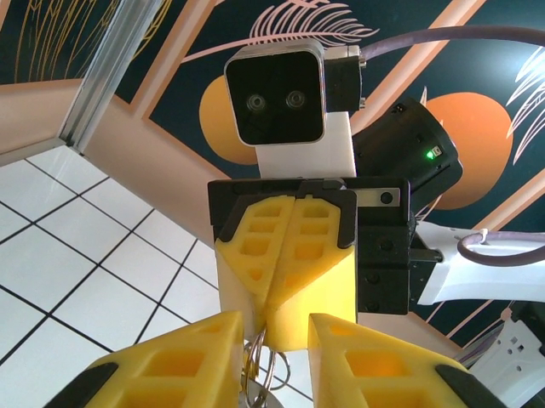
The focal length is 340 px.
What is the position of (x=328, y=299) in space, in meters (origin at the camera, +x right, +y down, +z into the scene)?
(0.018, 0.029, 0.105)

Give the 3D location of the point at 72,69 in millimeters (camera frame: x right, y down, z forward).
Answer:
(-328, -227, 553)

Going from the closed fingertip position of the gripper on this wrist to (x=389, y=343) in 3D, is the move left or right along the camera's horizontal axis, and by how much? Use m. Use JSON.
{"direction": "right", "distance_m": 0.024}

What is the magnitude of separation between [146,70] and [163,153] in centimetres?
15.8

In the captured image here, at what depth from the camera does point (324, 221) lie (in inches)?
5.00

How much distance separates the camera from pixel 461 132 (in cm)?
62.1

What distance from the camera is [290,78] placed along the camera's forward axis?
14.5cm

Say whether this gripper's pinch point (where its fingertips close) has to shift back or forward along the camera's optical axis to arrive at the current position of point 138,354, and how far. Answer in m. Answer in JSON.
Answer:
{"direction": "back", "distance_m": 0.026}

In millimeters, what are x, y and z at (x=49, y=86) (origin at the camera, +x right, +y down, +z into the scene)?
(-349, -189, 527)

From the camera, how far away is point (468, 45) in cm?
56.2

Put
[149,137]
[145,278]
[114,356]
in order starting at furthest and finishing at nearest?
[149,137] > [145,278] > [114,356]

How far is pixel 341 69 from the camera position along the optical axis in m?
0.146

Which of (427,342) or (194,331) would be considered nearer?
(194,331)

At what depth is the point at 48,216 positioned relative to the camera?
0.472m

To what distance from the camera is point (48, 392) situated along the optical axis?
1.056 feet

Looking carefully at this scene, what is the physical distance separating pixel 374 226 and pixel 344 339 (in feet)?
0.329

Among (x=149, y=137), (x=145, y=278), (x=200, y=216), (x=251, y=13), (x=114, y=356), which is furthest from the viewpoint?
(x=200, y=216)

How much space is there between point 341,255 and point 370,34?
572 mm

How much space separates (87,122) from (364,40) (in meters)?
0.540

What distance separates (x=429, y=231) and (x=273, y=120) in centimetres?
20.8

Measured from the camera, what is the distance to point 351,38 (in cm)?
57.4

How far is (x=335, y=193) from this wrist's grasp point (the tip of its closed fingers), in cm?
6.9

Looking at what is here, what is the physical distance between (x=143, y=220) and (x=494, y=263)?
0.522 m

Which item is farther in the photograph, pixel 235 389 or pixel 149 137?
pixel 149 137

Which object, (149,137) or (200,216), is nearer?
(149,137)

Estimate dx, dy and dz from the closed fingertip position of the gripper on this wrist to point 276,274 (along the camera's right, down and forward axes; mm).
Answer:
(0, -13, 11)

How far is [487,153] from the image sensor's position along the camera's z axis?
24.89 inches
